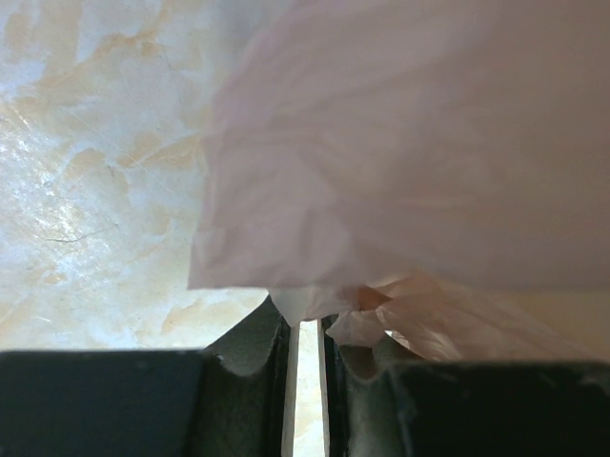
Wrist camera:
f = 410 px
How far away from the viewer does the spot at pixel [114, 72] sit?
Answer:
approx. 4.8 inches
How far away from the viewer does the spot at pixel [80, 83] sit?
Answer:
approx. 4.7 inches
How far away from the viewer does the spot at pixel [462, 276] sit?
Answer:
approx. 7.2 inches
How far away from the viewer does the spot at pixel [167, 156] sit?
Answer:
approx. 5.4 inches
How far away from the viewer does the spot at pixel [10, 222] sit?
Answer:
approx. 5.2 inches
